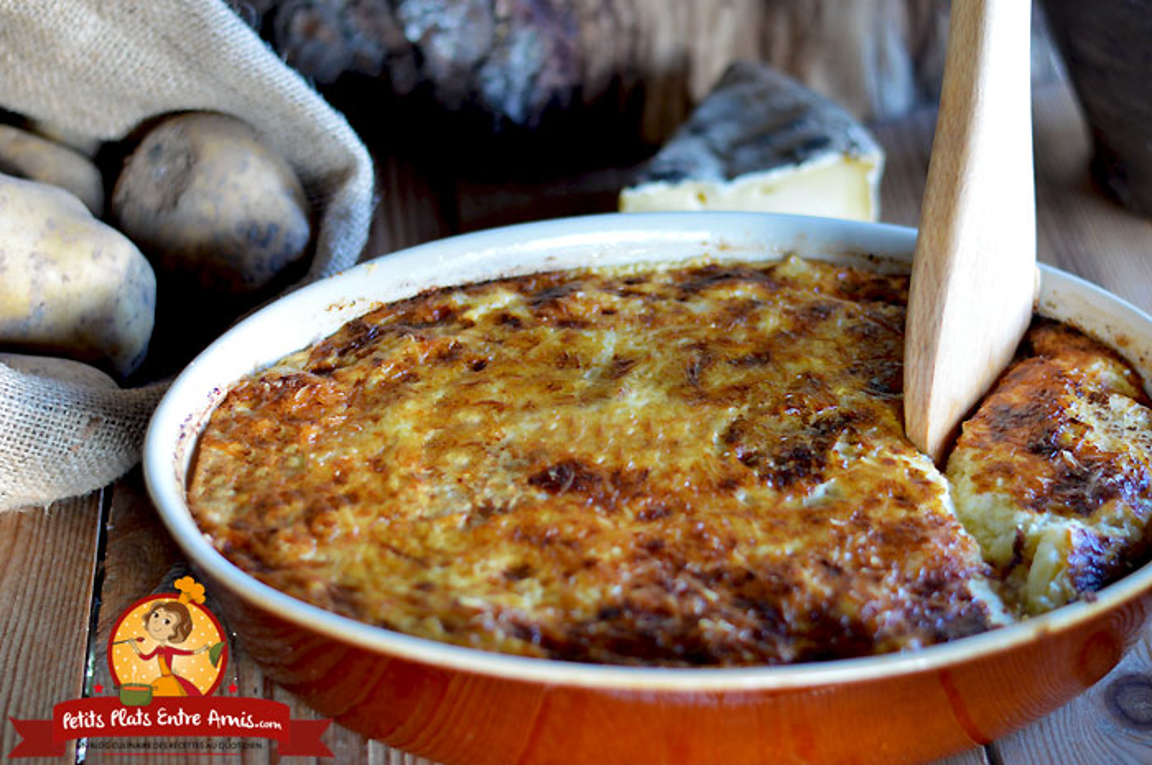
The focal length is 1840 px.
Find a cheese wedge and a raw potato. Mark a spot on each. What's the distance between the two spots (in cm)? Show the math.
Cheese wedge: pixel (764, 155), depth ~ 68.6 cm
Raw potato: pixel (213, 203), depth ~ 59.8 cm
Offset across the image ~ 19.0 cm
Depth offset = 68.6 - 59.8 = 8.8 cm
Total distance = sqrt(offset across the image**2 + depth offset**2) = sqrt(19.0**2 + 8.8**2) = 20.9 cm
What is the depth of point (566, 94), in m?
0.752
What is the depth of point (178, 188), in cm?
60.0
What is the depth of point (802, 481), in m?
0.483
